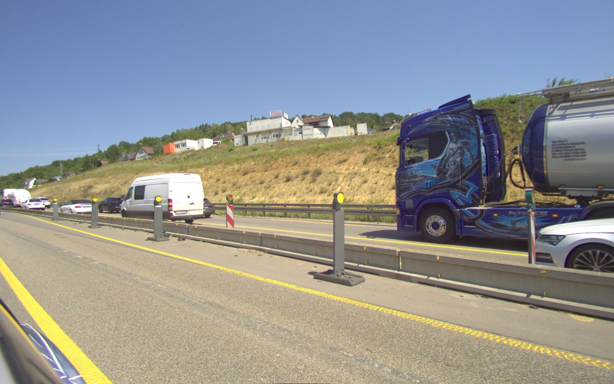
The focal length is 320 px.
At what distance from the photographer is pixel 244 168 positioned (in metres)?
37.6

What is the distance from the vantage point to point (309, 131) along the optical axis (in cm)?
7145

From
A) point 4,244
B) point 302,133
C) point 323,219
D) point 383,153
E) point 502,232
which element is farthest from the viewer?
point 302,133

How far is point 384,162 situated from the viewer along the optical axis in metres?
24.7

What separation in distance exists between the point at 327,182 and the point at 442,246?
17265 millimetres

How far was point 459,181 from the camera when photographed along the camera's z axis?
28.8 ft

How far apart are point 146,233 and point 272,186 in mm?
17148

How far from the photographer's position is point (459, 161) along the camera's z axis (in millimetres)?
8773

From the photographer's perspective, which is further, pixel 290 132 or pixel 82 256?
pixel 290 132

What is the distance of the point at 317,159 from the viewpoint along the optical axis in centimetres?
3102

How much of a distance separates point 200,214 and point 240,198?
15.2m

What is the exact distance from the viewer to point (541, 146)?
8.30 meters

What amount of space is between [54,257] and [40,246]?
9.01ft

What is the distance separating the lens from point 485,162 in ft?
27.1

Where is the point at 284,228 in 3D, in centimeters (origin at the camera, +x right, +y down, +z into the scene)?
(-79, 163, 1438)

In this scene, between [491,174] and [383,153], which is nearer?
[491,174]

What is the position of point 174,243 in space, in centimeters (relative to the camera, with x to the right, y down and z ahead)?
(-409, 162, 1025)

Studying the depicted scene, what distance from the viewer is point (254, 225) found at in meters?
15.9

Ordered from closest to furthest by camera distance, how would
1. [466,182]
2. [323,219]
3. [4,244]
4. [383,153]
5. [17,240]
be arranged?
[466,182]
[4,244]
[17,240]
[323,219]
[383,153]

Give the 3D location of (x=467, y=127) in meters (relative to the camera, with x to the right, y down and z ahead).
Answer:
(4.43, -1.65, 8.54)

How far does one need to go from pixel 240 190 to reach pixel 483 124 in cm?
2633

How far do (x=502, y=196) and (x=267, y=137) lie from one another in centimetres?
6908

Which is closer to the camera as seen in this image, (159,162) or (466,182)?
(466,182)
